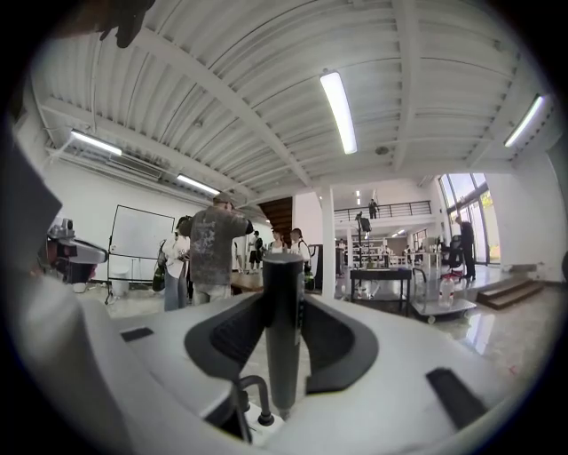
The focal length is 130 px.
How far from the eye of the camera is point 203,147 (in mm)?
2066

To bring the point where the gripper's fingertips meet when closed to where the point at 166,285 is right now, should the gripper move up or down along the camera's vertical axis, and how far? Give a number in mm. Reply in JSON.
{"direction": "down", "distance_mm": 801}

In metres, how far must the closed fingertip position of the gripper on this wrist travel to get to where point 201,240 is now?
1.139

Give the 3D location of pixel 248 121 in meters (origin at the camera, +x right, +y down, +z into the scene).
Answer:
(-0.429, -1.297, 1.425)

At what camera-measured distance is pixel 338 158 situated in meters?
2.350

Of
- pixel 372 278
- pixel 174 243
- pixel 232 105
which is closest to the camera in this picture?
pixel 232 105

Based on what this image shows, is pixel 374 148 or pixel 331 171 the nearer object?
pixel 374 148

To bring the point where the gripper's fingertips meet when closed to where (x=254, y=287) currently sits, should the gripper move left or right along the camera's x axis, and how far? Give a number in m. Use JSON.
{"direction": "left", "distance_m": 0.316}

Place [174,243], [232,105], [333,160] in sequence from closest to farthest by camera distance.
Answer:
[232,105] → [174,243] → [333,160]

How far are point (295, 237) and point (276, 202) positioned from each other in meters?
2.119

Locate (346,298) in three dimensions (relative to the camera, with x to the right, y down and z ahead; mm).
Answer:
(1205, 1409, 2202)

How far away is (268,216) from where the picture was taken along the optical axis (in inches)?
179.30

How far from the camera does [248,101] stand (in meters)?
1.317

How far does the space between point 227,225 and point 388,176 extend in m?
3.070

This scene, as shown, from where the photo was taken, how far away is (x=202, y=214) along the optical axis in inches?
42.92

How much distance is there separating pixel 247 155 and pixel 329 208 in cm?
198.8

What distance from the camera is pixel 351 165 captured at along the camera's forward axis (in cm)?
250.0

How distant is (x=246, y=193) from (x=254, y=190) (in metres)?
0.314

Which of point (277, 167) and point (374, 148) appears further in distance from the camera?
point (277, 167)

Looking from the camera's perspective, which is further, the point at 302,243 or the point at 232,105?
the point at 302,243

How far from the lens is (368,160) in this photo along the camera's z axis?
2.248 meters

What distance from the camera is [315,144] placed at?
6.728 ft

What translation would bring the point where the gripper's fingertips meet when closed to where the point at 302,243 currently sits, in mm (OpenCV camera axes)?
(344, 299, 2193)

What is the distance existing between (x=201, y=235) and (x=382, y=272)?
8.091 ft

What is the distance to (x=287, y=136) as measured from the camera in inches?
75.39

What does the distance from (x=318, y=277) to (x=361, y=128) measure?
120.61 inches

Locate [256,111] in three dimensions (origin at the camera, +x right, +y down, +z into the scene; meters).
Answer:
(-0.349, -1.511, 1.474)
